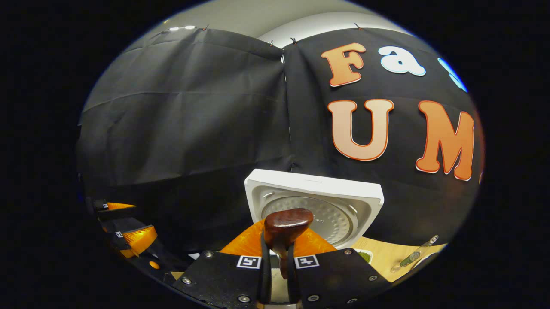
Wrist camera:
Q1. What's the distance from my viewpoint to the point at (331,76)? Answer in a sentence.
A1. It's roughly 580 millimetres from the lens.

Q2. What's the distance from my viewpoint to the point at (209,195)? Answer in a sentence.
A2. It's roughly 746 millimetres from the lens.

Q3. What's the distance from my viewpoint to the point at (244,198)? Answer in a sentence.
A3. It's roughly 920 millimetres from the lens.

